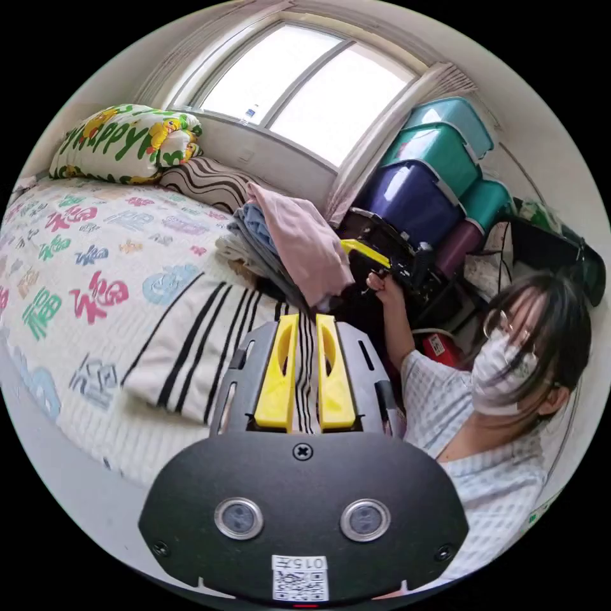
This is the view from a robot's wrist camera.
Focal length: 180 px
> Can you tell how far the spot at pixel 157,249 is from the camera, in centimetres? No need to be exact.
The depth is 34 cm.
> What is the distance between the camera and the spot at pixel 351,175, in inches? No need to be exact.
The spot at pixel 351,175 sits about 35 in away.
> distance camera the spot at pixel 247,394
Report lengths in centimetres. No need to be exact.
7 cm or so.
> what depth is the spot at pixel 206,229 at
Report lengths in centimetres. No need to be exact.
Estimated at 55 cm.
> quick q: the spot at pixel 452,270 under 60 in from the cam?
yes
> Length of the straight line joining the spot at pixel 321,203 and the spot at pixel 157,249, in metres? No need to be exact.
Somewhere around 1.09 m.
